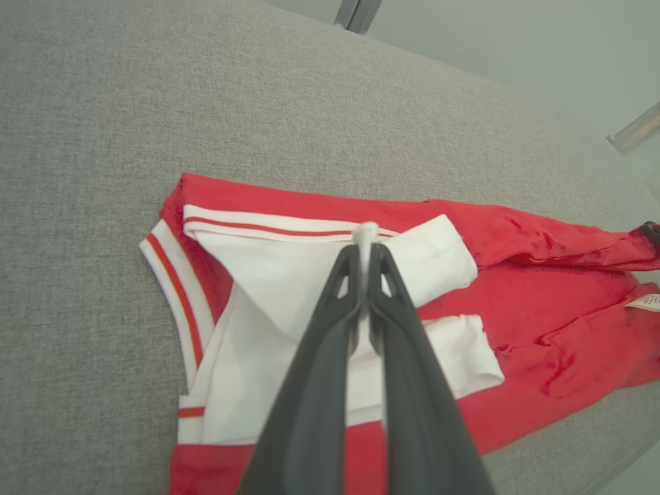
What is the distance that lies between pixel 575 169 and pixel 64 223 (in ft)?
1.698

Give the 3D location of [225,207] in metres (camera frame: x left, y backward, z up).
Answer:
(0.052, -0.167, 0.020)

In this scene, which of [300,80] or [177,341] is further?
[300,80]

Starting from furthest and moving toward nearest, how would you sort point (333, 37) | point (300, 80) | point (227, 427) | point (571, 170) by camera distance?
point (571, 170), point (333, 37), point (300, 80), point (227, 427)

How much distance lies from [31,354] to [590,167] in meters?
0.589

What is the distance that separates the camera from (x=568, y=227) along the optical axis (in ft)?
0.878

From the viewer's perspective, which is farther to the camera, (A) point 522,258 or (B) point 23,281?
(A) point 522,258

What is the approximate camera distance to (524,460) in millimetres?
204

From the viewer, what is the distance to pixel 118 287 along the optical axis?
15.2 centimetres

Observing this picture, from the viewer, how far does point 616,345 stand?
25.0cm

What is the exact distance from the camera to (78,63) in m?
0.198

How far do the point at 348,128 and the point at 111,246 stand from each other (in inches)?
7.11

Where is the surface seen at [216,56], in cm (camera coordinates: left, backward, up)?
(8.5, -24.6, 14.3)

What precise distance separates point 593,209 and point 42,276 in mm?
492

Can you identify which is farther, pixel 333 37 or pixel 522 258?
pixel 333 37

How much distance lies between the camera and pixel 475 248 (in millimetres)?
222

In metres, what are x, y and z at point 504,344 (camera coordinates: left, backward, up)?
(-0.116, -0.215, -0.064)

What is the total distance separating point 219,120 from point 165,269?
0.109m

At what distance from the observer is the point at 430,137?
11.79 inches

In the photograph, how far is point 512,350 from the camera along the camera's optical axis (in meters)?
0.209

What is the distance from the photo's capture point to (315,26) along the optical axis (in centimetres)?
33.2

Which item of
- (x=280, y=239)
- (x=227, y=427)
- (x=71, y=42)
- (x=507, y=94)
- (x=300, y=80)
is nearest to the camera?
(x=227, y=427)

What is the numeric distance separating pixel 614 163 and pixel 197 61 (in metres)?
0.622
